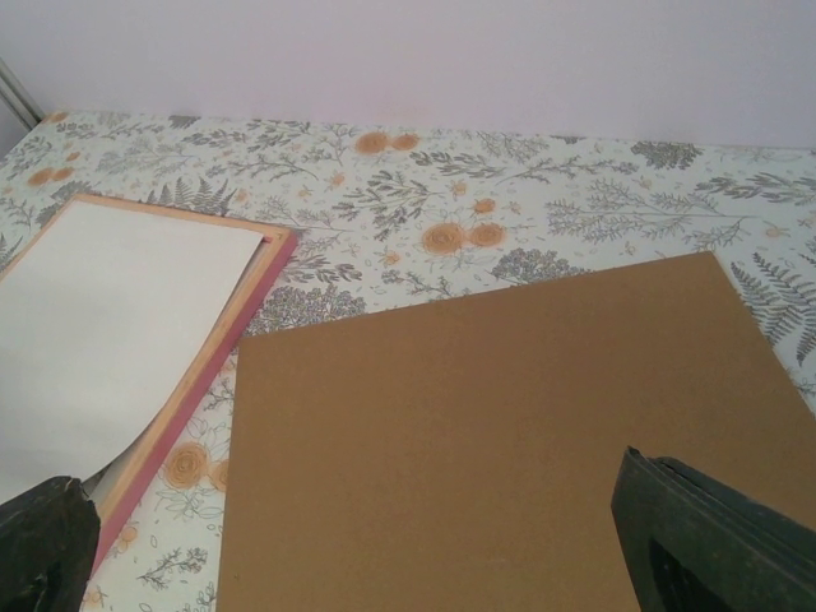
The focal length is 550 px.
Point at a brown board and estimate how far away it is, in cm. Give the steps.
Position in the image: (515, 408)
Edges: (225, 514), (807, 406)
Size in pixels = √((807 - 225)² + (514 - 406)²) = 592 px
Physical size ≈ 40.5 cm
Depth = focal length · physical size / size in pixels = 550 · 40.5 / 592 = 37.6 cm
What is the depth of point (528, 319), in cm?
44.3
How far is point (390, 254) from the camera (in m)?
0.526
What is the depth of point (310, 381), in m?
0.461
